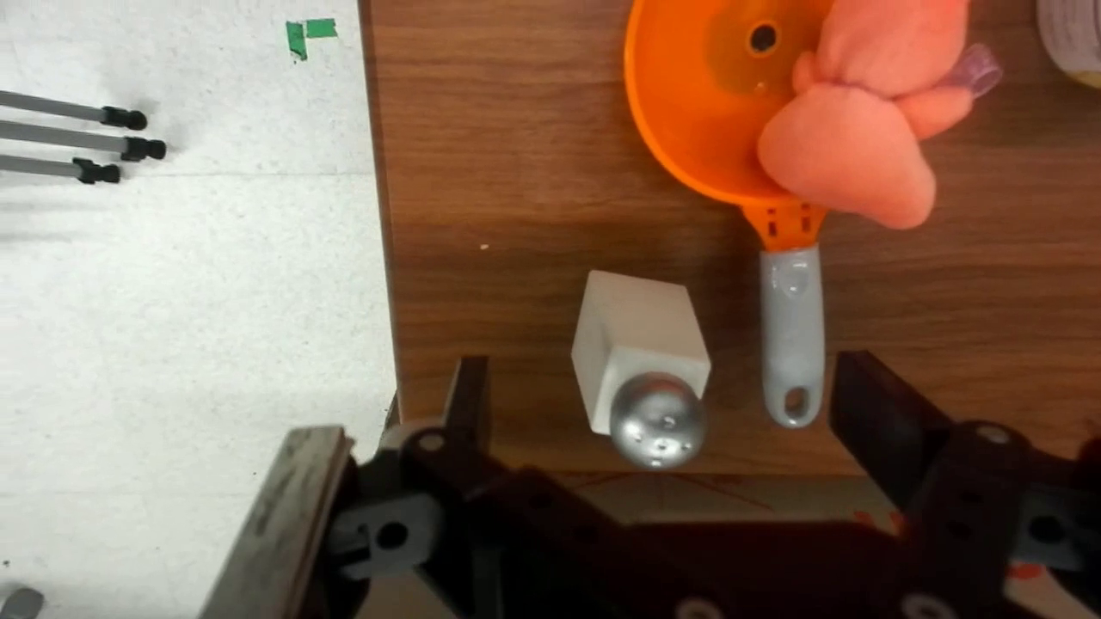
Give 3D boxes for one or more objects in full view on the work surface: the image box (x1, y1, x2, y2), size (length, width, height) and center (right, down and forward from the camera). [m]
white salt shaker: [572, 271, 710, 469]; [0.035, 0.032, 0.081]; [0.026, 0.014, 0.197] m

